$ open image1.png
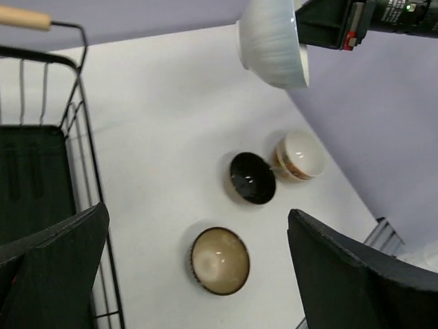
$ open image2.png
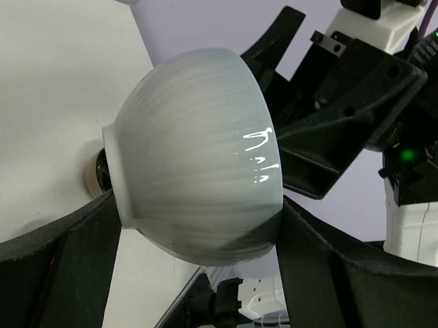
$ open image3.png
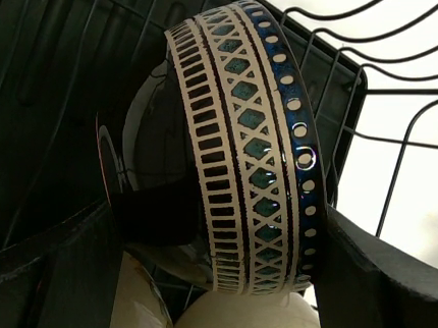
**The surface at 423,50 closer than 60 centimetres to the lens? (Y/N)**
Y

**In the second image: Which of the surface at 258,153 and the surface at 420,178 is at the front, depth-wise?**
the surface at 258,153

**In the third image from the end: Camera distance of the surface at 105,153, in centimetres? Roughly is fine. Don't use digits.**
fifty-six centimetres

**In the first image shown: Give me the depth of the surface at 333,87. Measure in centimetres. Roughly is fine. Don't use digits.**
eighty-five centimetres

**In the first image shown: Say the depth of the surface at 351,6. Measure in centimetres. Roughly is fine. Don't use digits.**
thirty-five centimetres

